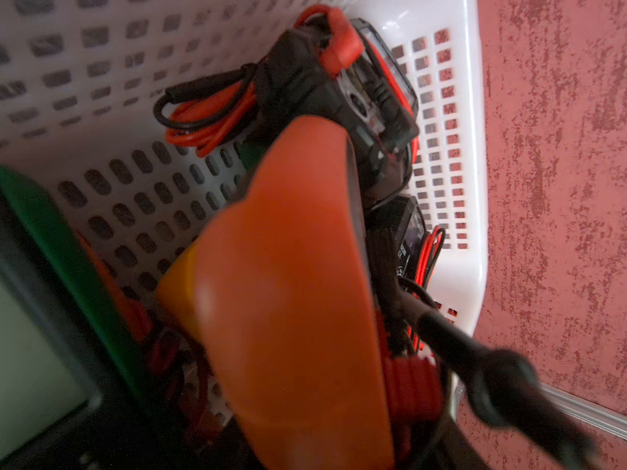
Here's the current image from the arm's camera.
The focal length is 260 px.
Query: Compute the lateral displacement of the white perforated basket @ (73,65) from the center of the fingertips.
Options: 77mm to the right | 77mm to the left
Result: 77mm to the left
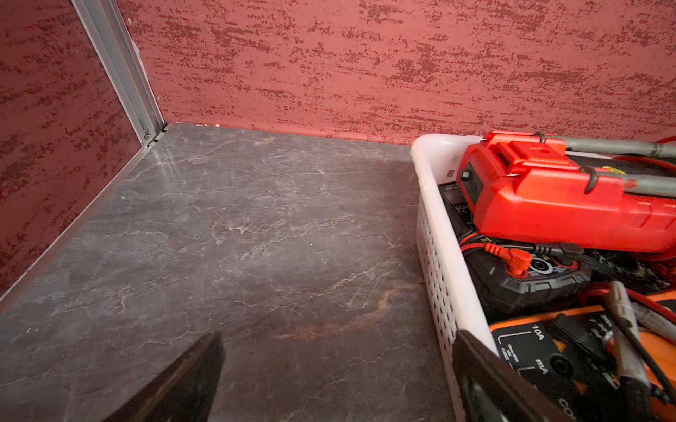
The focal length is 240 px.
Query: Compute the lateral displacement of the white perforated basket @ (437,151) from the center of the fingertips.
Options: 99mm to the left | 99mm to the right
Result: 99mm to the right
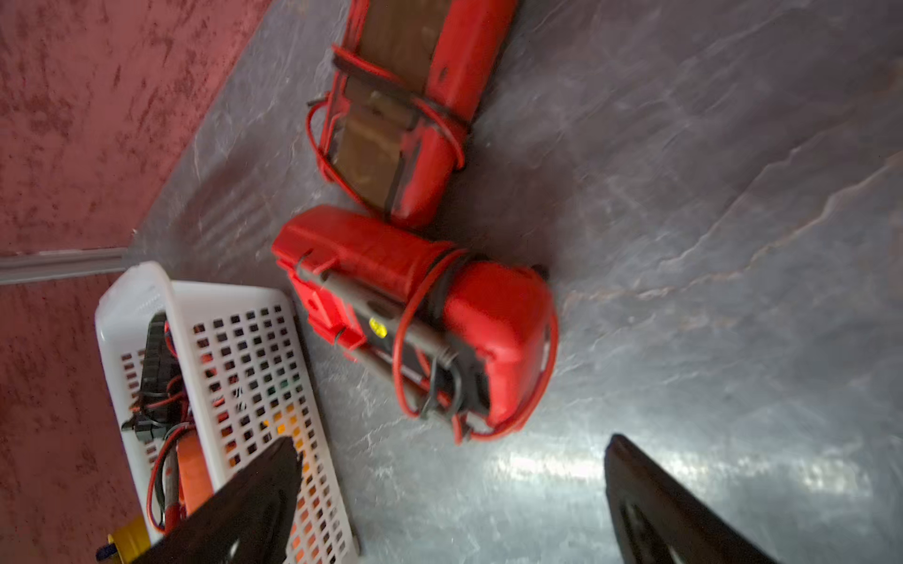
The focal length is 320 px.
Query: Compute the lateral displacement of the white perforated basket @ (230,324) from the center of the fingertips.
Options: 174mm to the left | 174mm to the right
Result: 174mm to the left
